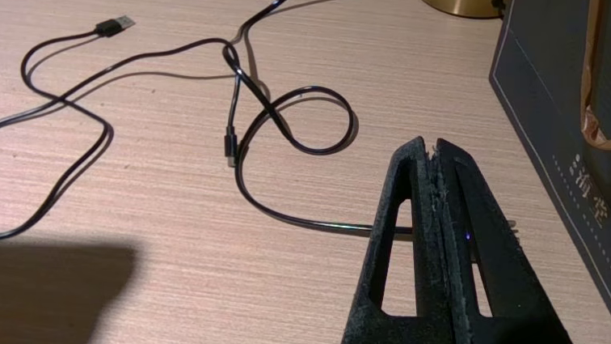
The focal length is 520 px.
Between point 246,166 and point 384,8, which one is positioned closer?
point 246,166

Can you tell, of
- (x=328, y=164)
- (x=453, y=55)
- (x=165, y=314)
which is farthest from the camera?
(x=453, y=55)

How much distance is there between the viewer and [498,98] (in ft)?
1.386

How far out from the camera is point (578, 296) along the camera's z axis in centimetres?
30.0

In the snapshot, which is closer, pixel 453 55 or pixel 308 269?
pixel 308 269

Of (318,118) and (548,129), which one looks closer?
(548,129)

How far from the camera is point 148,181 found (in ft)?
1.256

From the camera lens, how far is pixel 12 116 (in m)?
0.433

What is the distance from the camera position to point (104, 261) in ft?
1.113

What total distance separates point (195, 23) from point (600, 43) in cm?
37.2

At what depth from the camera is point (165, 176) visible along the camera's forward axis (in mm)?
384

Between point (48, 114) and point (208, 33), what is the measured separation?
152 mm

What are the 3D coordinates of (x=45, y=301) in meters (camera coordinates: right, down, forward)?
(-0.147, 0.074, 0.323)

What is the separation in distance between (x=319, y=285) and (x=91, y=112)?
0.787ft

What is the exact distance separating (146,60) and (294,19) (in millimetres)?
140

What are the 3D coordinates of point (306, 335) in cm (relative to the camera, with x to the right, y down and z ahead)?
(0.1, 9.1, 29.4)

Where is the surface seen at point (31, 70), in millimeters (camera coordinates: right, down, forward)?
(-226, -85, 475)

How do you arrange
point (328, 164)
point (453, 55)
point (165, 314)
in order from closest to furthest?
point (165, 314)
point (328, 164)
point (453, 55)

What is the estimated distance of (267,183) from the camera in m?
0.375

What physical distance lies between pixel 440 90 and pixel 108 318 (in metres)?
0.297

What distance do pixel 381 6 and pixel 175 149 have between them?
259 millimetres

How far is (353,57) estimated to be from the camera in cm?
46.8

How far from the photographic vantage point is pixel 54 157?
1.328ft
